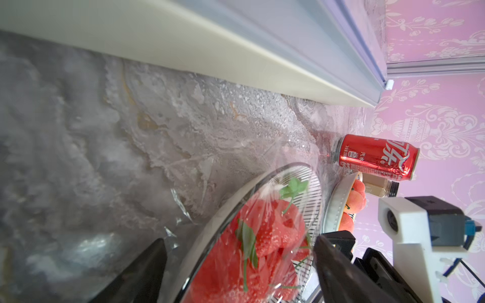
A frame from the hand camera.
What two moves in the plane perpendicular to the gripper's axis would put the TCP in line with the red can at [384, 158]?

Right 24.7 centimeters; down 5.7 centimeters.

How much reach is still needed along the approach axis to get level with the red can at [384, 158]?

19.1 centimeters.

